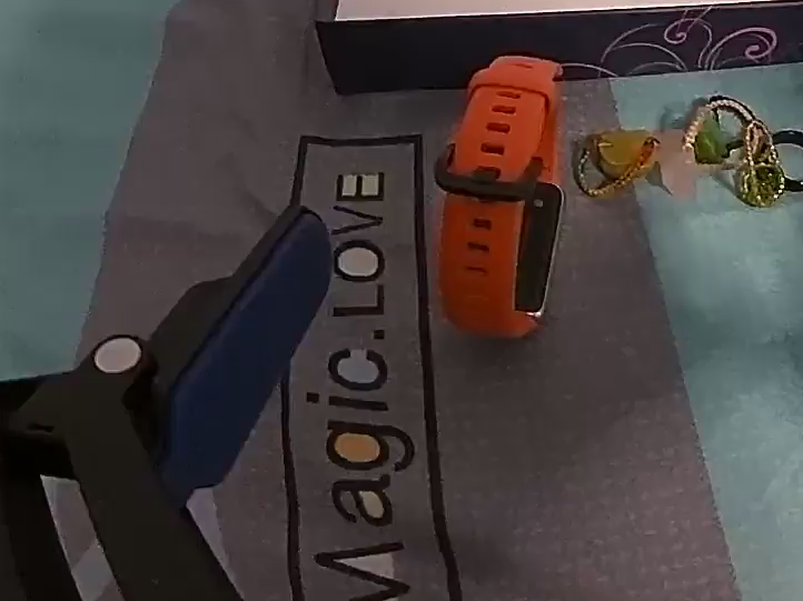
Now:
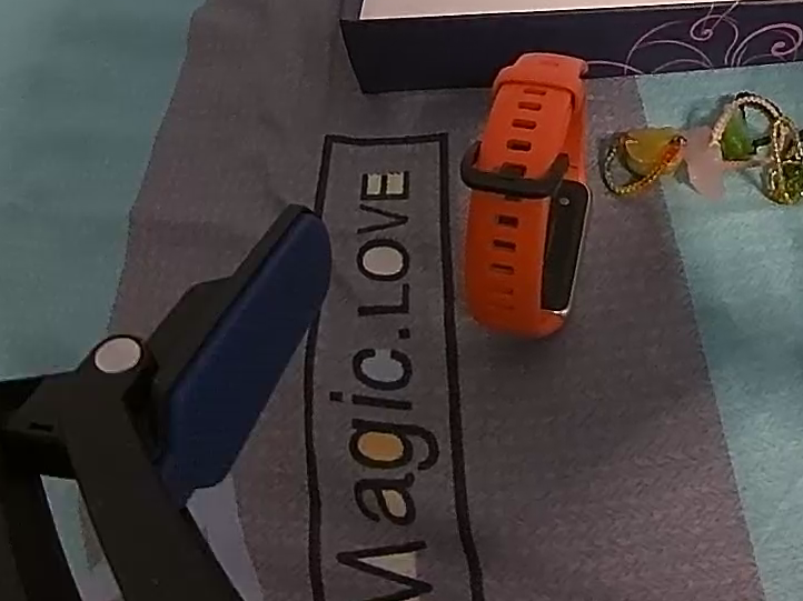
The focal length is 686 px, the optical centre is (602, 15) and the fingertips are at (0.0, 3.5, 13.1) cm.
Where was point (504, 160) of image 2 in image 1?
[478, 163]
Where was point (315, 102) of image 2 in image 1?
[289, 103]
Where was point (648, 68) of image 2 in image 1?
[623, 70]
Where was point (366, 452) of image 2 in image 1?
[343, 453]
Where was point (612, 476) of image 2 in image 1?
[587, 476]
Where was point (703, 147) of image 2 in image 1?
[676, 149]
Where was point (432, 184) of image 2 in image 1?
[406, 186]
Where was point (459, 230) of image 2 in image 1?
[434, 231]
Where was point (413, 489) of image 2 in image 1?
[389, 490]
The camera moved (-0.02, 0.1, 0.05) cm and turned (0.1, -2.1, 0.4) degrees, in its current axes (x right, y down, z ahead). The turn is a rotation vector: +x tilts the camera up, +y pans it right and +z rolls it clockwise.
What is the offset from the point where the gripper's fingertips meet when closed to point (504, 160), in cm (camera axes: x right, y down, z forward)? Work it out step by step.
Same point in image 1: (478, 163)
Lens distortion: small
With the camera's turn undone = (478, 163) rotated by (-0.1, 2.1, -0.4) degrees = (505, 164)
Disparity in y = 164 - 160 = 4 px, too small to triangulate
Estimated depth ≈ 13.3 cm
Right of the camera = (x - centre x) × depth / focal length = (504 - 602) × 13.3 / 686 = -1.9 cm
Down from the camera = (y - centre y) × depth / focal length = (160 - 15) × 13.3 / 686 = 2.8 cm
From the fingertips = (right, down, depth) - fingertips = (-1.9, 2.8, 13.3) - (0.0, 3.5, 13.1) = (-1.9, -0.7, 0.2) cm
Would closing now pinch that exact spot? yes
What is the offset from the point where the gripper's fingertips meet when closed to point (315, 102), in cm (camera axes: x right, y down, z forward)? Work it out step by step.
Same point in image 1: (289, 103)
Lens distortion: too large to triangulate
Estimated depth ≈ 21.1 cm
Right of the camera ≈ -9.5 cm
Down from the camera ≈ 2.9 cm
From the fingertips = (right, down, depth) - fingertips = (-9.5, 2.9, 21.1) - (0.0, 3.5, 13.1) = (-9.5, -0.6, 8.0) cm
Would closing now pinch that exact spot? no
